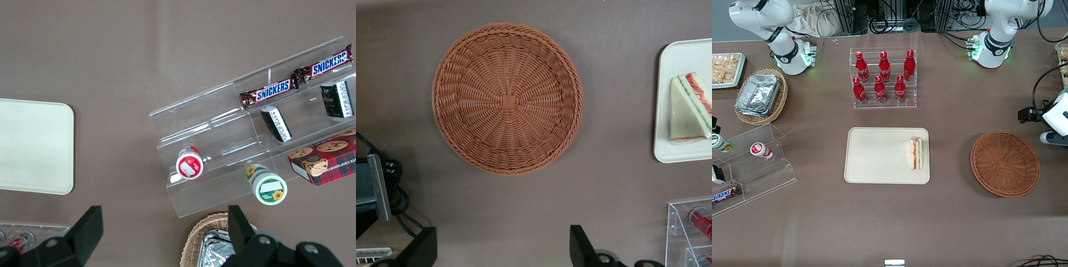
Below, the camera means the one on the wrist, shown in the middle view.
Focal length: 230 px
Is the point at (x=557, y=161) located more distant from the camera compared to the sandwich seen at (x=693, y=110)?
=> Yes
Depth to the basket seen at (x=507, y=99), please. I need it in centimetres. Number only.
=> 48.3
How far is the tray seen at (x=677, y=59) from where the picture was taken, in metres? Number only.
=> 0.477
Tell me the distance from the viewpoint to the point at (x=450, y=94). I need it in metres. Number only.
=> 0.469
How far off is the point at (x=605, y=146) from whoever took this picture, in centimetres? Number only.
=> 53.0
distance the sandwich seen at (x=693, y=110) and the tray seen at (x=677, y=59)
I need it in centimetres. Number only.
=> 11.6
